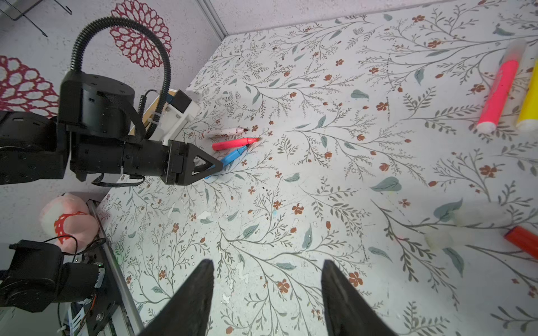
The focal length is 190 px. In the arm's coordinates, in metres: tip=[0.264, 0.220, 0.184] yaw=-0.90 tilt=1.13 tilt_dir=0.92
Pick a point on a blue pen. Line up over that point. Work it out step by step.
Blue pen: at (238, 152)
Spot straight below the gripper: (331, 287)
Error right in the picture ≈ -0.140 m
Error up in the picture ≈ 0.224 m
Picture right, in the arm's axes = (cos(yaw), sin(yaw)) = (cos(-0.90), sin(-0.90)) = (0.622, -0.783)
Picture up, in the arm's axes = (-sin(yaw), cos(yaw)) = (0.783, 0.622)
Move = error right * picture right + error up * picture up = -0.140 * (0.622, -0.783) + 0.224 * (0.783, 0.622) = (0.088, 0.249) m
Target = tip + move = (0.264, 0.220) + (0.088, 0.249) = (0.352, 0.469) m
Distance to move = sqrt(0.088^2 + 0.249^2) = 0.264 m
Lined up to begin with (within 0.02 m)? 0.264 >= 0.02, so no
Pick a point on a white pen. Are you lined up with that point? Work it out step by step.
White pen: at (238, 131)
Spot straight below the gripper: (331, 287)
Error right in the picture ≈ -0.142 m
Error up in the picture ≈ 0.275 m
Picture right, in the arm's axes = (cos(yaw), sin(yaw)) = (cos(-0.90), sin(-0.90)) = (0.622, -0.783)
Picture up, in the arm's axes = (-sin(yaw), cos(yaw)) = (0.783, 0.622)
Move = error right * picture right + error up * picture up = -0.142 * (0.622, -0.783) + 0.275 * (0.783, 0.622) = (0.127, 0.282) m
Target = tip + move = (0.264, 0.220) + (0.127, 0.282) = (0.391, 0.502) m
Distance to move = sqrt(0.127^2 + 0.282^2) = 0.309 m
Lined up (within 0.02 m)? 0.309 >= 0.02, so no
